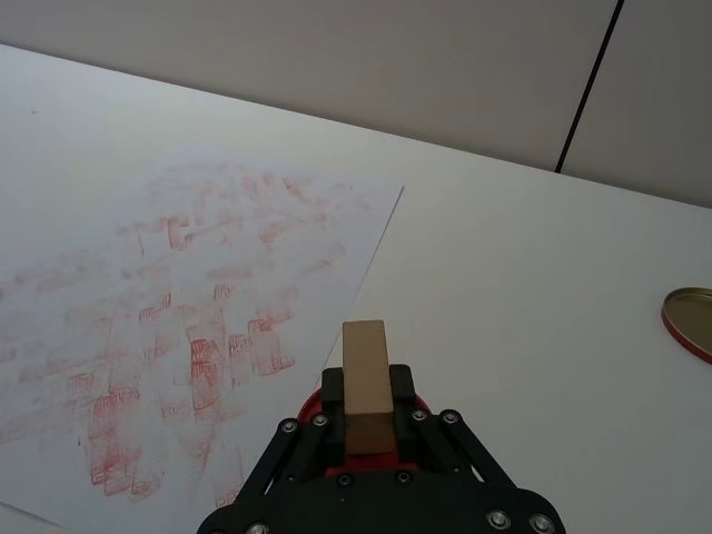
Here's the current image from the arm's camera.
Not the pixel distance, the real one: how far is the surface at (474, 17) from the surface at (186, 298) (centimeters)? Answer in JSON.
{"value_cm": 31.8}
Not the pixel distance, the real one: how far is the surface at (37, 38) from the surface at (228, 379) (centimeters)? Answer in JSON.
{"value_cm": 61.9}
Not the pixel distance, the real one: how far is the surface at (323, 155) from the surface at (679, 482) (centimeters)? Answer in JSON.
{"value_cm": 34.0}
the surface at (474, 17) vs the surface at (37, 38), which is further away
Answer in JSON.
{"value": "surface at (37, 38)"}
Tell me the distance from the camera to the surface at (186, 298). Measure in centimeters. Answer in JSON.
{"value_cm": 26.4}
